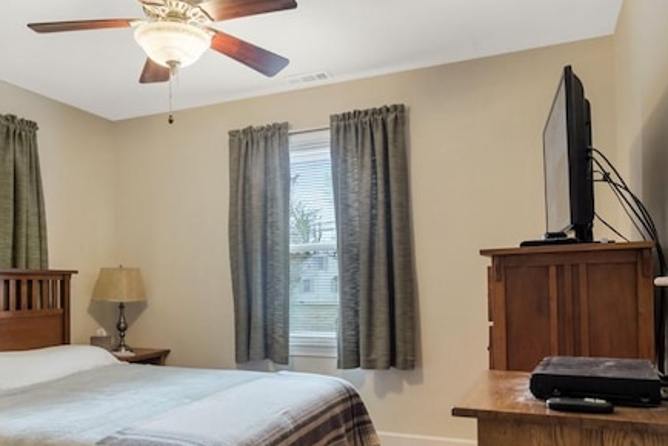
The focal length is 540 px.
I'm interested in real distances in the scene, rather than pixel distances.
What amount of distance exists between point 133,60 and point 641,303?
3079 millimetres

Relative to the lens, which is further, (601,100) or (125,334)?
(125,334)

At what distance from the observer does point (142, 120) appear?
14.8ft

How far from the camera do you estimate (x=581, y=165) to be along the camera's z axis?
1819 mm

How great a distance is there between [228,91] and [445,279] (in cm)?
208

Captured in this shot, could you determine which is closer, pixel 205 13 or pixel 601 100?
pixel 205 13

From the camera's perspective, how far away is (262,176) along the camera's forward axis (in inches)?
156

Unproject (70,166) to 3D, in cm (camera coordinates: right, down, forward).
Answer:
(-206, -44, 409)

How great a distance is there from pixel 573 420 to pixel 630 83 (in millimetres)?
2293

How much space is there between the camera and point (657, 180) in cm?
213

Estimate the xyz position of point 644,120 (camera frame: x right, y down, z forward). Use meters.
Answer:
(1.30, -0.42, 2.38)

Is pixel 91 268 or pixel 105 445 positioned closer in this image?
pixel 105 445

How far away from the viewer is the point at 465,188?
355 centimetres

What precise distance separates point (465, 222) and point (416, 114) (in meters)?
0.80

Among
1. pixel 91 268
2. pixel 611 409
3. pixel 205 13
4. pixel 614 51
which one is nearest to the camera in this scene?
pixel 611 409

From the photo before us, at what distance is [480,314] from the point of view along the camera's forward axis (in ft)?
11.2

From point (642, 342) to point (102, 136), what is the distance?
414cm

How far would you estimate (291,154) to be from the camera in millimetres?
4039

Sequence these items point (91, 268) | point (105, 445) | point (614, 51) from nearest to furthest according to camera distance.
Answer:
1. point (105, 445)
2. point (614, 51)
3. point (91, 268)

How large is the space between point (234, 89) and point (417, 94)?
4.36 feet

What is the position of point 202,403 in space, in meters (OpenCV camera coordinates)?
(-0.55, 0.75, 2.14)

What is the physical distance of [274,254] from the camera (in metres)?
3.87

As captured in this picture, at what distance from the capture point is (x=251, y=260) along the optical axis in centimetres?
390
